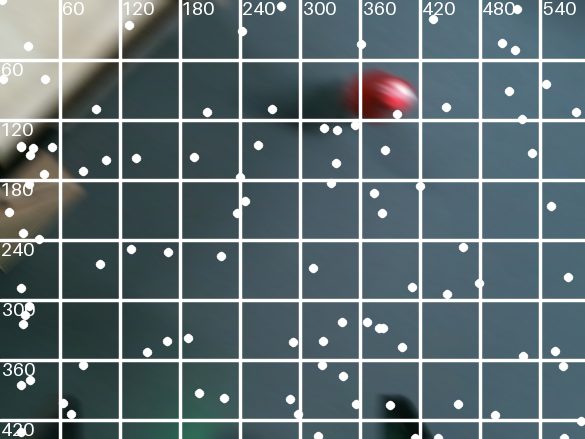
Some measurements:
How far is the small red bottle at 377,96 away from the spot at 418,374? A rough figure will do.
0.43 metres

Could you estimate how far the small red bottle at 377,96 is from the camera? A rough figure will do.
0.46 metres

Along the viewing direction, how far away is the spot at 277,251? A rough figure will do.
0.66 metres

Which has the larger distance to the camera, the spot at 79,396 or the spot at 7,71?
The spot at 79,396

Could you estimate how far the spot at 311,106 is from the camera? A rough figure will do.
0.63 metres

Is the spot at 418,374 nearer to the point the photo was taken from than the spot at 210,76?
No

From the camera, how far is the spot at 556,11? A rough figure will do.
0.64 metres

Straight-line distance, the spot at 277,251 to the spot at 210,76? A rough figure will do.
0.23 metres

